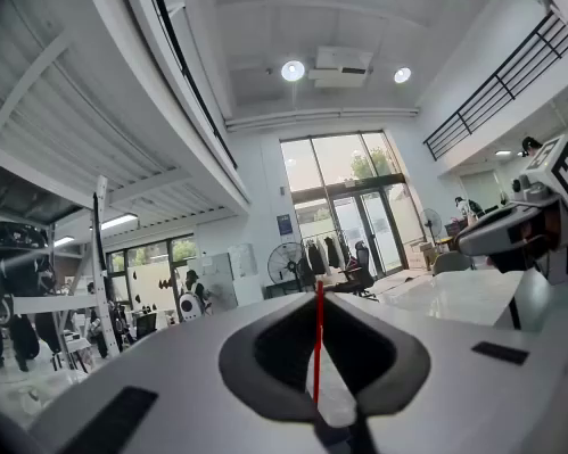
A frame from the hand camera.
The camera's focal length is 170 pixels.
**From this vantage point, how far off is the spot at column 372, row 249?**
About 386.4 centimetres

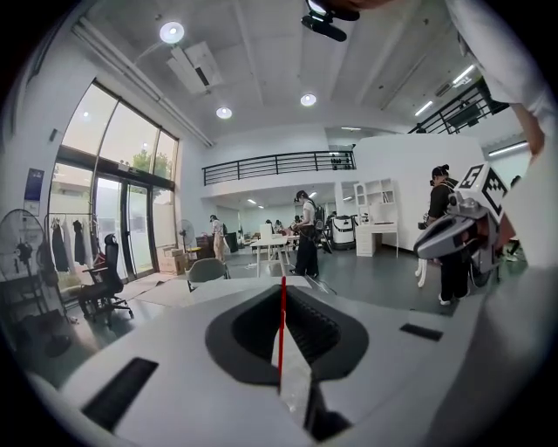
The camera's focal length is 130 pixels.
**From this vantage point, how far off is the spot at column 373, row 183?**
About 306.3 centimetres

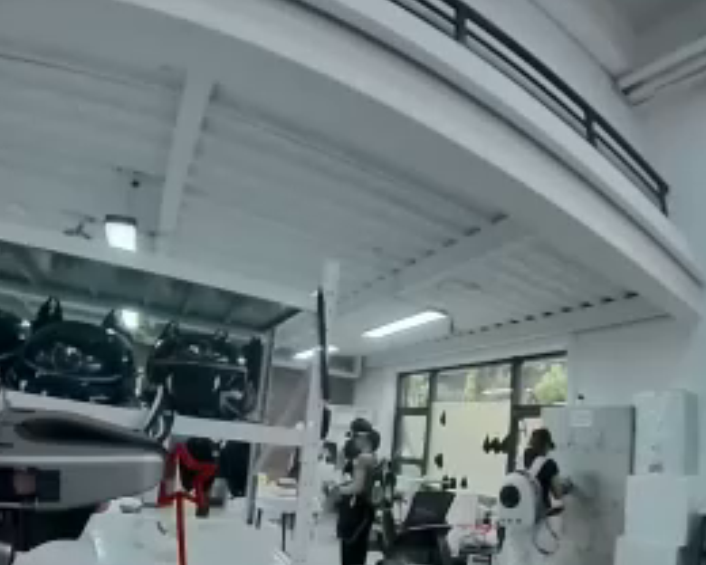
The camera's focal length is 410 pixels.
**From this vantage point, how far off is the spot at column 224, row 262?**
About 363.2 centimetres

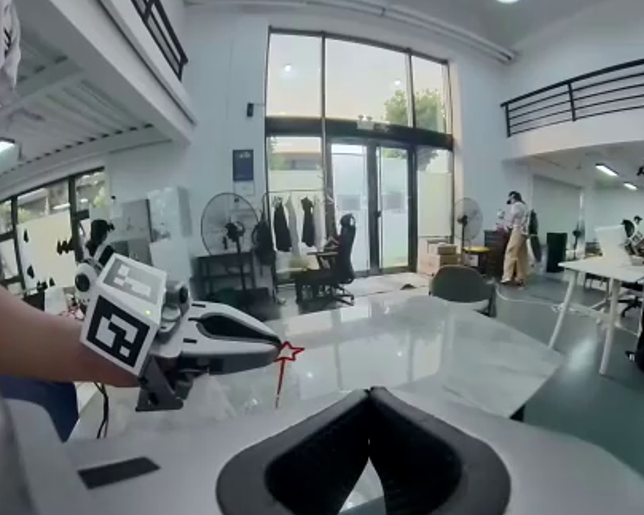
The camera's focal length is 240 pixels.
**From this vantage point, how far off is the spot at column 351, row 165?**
About 377.4 centimetres

